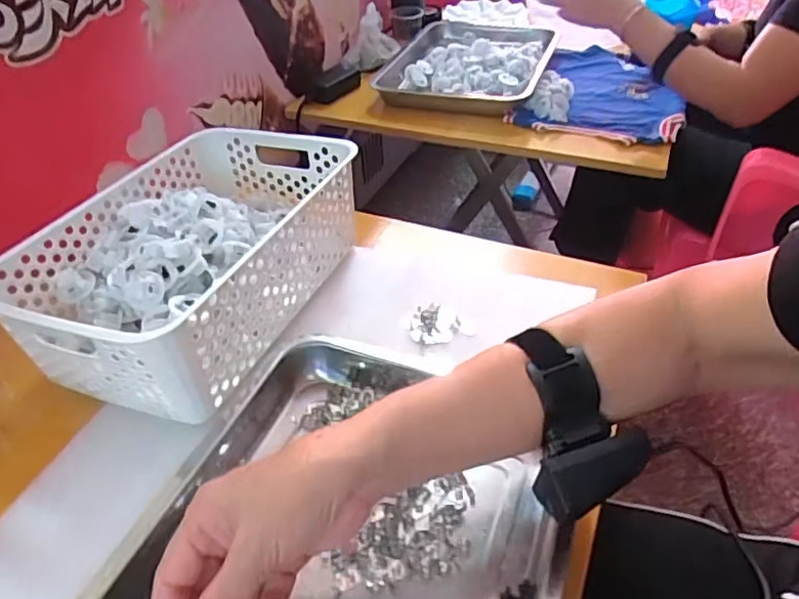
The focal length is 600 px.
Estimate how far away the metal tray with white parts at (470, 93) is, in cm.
106.7
